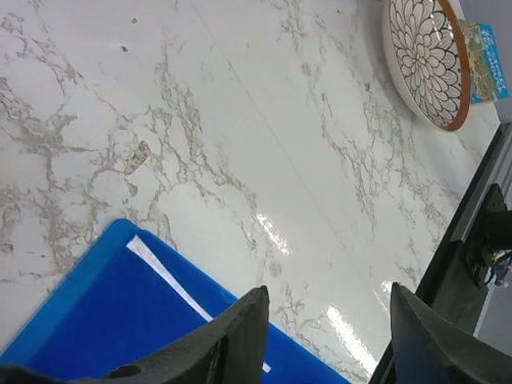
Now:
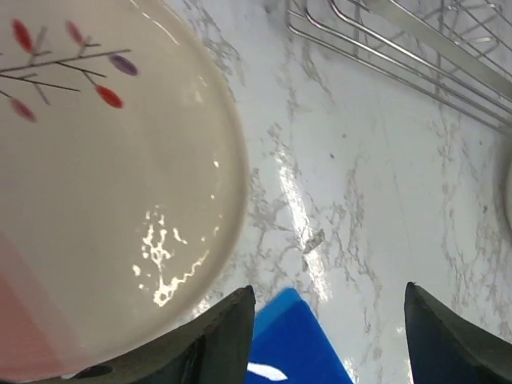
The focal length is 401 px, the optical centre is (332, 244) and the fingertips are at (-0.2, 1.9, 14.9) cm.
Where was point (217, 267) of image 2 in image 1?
out of view
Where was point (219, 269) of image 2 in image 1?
out of view
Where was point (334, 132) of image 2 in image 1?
[114, 17]
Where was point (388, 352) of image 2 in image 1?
[290, 265]
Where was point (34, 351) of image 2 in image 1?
out of view
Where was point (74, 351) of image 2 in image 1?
out of view
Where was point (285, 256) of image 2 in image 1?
[96, 183]
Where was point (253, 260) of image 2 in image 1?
[47, 196]
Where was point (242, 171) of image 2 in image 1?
out of view
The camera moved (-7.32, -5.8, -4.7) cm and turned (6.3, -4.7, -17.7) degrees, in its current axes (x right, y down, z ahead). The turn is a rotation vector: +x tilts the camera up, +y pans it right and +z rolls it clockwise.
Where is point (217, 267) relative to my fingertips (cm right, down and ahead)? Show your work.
Match in image 1: out of view, so can't triangulate
Depth by eye ≈ 25.6 cm
Right of the camera = (x - centre x) · depth / focal length = (217 - 332) · 25.6 / 401 = -7.3 cm
Down from the camera = (y - centre y) · depth / focal length = (267 - 244) · 25.6 / 401 = 1.5 cm
Offset = (right, down, depth) - fingertips = (-7.3, 1.5, 25.6) - (-0.2, 1.9, 14.9) = (-7.1, -0.4, 10.7) cm
Would the fingertips close on that exact spot? no
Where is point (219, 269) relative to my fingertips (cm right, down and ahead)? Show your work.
Match in image 1: out of view, so can't triangulate
Depth by eye ≈ 25.4 cm
Right of the camera = (x - centre x) · depth / focal length = (219 - 332) · 25.4 / 401 = -7.2 cm
Down from the camera = (y - centre y) · depth / focal length = (269 - 244) · 25.4 / 401 = 1.6 cm
Offset = (right, down, depth) - fingertips = (-7.2, 1.6, 25.4) - (-0.2, 1.9, 14.9) = (-7.0, -0.3, 10.5) cm
Would the fingertips close on that exact spot? no
